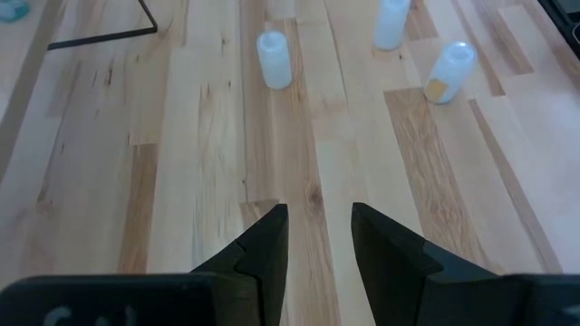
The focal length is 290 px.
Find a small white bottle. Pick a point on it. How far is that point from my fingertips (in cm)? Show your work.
Where the fingertips would meet: pixel (320, 218), depth ≈ 11.0 cm
Small white bottle: pixel (273, 42), depth ≈ 30.7 cm
Forward = object depth - fingertip depth = 30.7 - 11.0 = 19.7 cm
Right of the fingertips ≈ -3.1 cm
Down from the fingertips ≈ -15.0 cm
Total distance = sqrt(forward^2 + right^2 + down^2) = sqrt(19.7^2 + (-3.1)^2 + (-15.0)^2) = 25.0 cm
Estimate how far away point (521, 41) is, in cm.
36.1
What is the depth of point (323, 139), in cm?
32.3
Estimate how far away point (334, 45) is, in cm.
38.2
